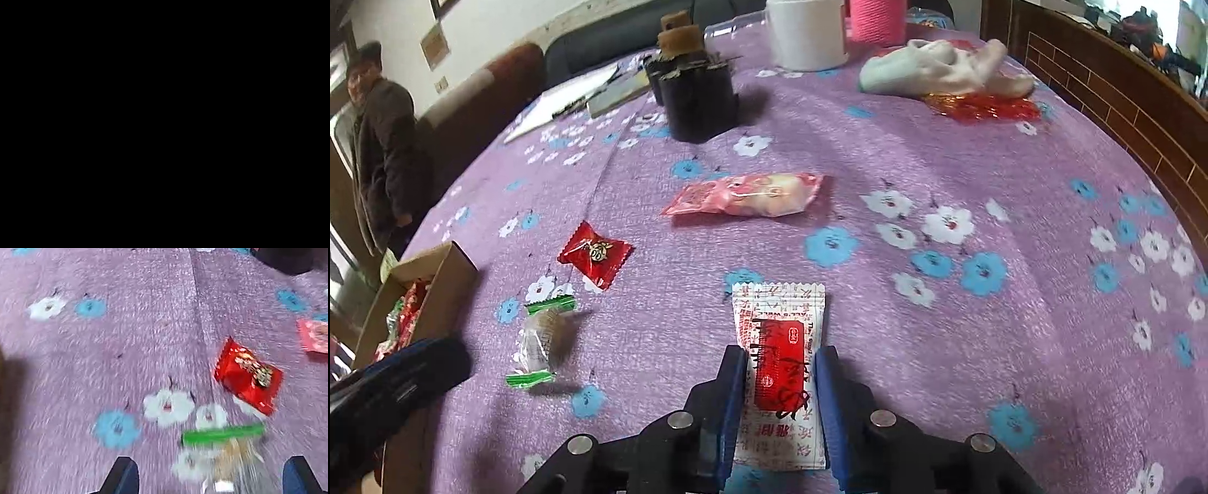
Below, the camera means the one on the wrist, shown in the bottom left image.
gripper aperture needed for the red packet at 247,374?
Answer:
1 inch
